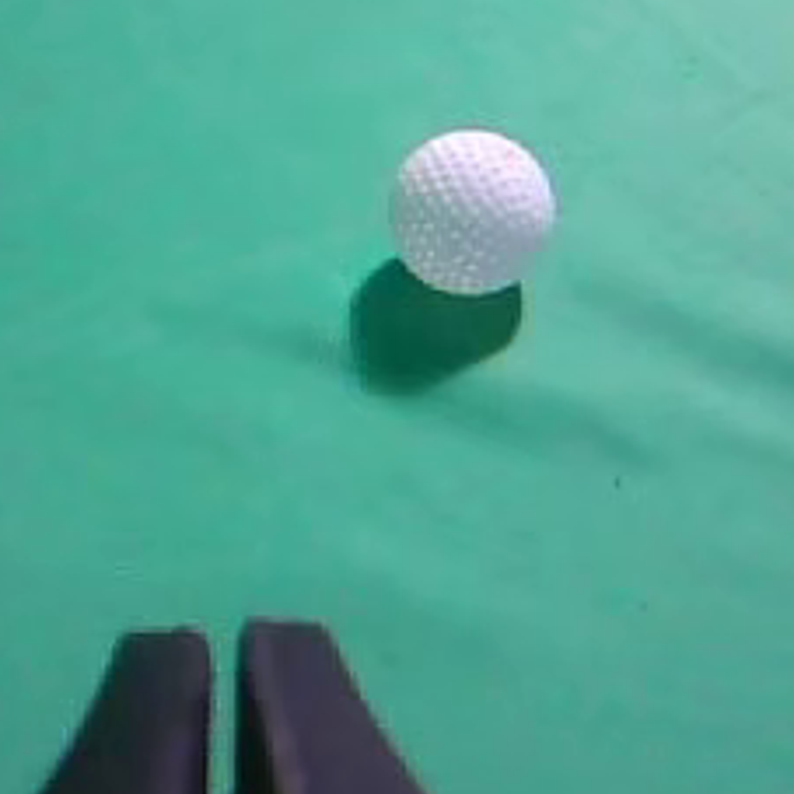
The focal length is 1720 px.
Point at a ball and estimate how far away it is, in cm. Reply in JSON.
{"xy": [473, 204], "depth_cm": 40.2}
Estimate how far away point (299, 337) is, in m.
0.425
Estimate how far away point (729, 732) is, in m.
0.344
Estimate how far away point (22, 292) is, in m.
0.442
